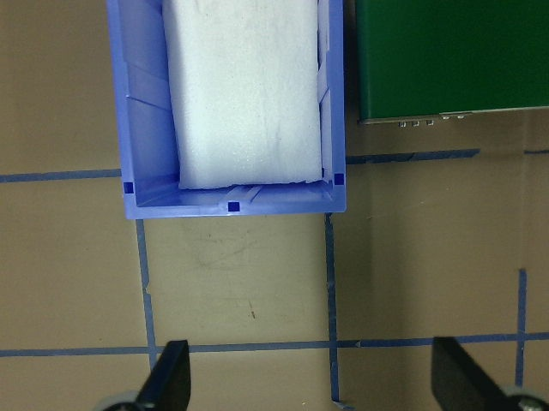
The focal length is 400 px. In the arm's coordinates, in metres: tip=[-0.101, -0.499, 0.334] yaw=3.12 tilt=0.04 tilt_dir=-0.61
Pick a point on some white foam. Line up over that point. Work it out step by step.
White foam: at (243, 63)
Going straight down, the gripper lands at: (297, 227)
Offset right in the picture ~ -0.057 m
Offset up in the picture ~ 0.192 m
Picture right, in the arm's axes = (cos(yaw), sin(yaw)) = (cos(3.12), sin(3.12)) = (-1.000, 0.022)
Picture up, in the arm's axes = (-sin(yaw), cos(yaw)) = (-0.022, -1.000)
Move = offset right * picture right + offset up * picture up = -0.057 * (-1.000, 0.022) + 0.192 * (-0.022, -1.000) = (0.053, -0.193) m
Target = tip + move = (-0.101, -0.499) + (0.053, -0.193) = (-0.048, -0.692) m
Distance to move = sqrt(0.053**2 + (-0.193)**2) = 0.200 m
Already lined up (within 0.02 m)? 0.200 >= 0.02, so no
